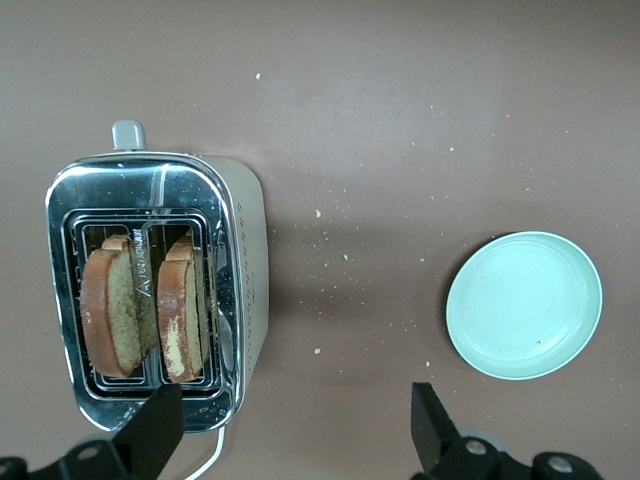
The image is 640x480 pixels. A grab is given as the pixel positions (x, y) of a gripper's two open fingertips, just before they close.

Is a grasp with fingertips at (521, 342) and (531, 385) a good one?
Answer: Yes

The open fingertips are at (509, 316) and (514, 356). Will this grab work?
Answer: No

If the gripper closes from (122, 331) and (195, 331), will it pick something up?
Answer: No

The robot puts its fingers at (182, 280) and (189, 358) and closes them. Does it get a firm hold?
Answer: No

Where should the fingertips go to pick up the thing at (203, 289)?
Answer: [[145, 326], [227, 314]]

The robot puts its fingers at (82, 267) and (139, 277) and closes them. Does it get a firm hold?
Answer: Yes

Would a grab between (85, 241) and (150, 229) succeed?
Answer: No

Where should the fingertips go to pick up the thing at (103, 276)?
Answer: [[77, 349], [158, 289]]

